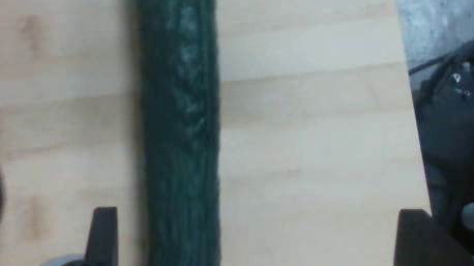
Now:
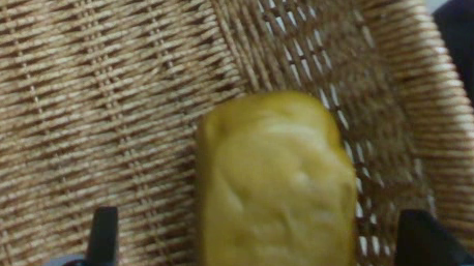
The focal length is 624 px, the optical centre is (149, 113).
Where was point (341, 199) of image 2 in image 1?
out of view
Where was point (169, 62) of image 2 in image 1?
out of view
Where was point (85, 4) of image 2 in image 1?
out of view
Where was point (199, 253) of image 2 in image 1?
out of view
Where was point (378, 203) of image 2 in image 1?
out of view
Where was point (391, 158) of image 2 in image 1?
out of view
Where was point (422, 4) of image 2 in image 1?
out of view
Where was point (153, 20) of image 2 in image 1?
out of view
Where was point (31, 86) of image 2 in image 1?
out of view
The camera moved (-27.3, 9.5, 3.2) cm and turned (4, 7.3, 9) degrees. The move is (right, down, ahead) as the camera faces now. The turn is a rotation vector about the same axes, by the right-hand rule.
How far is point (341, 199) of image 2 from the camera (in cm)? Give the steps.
Match in image 1: out of view, so can't triangulate
Depth ≈ 20.2 cm
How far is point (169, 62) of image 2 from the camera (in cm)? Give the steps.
Match in image 1: out of view, so can't triangulate
Depth ≈ 26.1 cm
